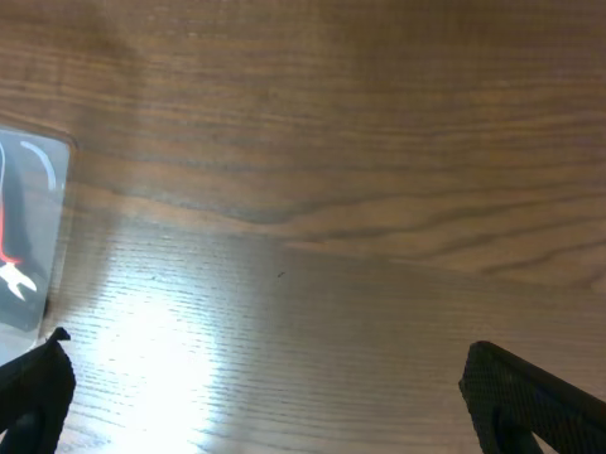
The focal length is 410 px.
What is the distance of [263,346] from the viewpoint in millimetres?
307

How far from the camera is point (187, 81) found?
271 mm

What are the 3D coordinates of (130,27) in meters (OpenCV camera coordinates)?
(-0.116, -0.135, 0.263)

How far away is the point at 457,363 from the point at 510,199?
125mm

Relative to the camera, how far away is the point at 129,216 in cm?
28.5

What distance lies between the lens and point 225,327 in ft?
0.99

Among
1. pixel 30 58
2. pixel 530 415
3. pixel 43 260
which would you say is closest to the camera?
pixel 530 415

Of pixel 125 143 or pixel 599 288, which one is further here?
pixel 599 288

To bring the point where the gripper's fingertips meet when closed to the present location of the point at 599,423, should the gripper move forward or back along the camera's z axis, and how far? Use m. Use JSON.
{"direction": "back", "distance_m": 0.029}

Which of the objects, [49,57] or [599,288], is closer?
[49,57]

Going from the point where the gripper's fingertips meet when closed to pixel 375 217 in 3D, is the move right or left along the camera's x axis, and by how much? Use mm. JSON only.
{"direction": "right", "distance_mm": 59}

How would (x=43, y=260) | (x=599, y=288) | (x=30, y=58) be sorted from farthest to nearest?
(x=599, y=288), (x=43, y=260), (x=30, y=58)

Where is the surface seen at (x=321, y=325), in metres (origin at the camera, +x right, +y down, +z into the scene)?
(0.013, 0.073, 0.306)

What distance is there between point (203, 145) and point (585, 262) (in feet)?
0.92

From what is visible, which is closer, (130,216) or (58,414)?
(58,414)

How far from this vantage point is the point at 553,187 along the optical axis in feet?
0.97

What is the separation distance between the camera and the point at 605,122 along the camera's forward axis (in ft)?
0.95

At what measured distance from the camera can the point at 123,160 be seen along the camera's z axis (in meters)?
0.28

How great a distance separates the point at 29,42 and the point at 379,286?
0.979 ft

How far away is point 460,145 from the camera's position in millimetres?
288

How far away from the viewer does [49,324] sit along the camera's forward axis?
29.7cm

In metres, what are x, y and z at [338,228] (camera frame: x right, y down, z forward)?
(0.025, 0.001, 0.294)

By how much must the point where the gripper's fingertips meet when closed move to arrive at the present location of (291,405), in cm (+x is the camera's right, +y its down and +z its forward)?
(-0.1, 10.4, 22.2)

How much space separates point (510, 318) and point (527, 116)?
14.2cm

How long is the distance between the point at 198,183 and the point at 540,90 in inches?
9.35

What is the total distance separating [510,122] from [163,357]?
29.9 cm

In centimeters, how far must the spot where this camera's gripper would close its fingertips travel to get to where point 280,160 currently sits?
20.6
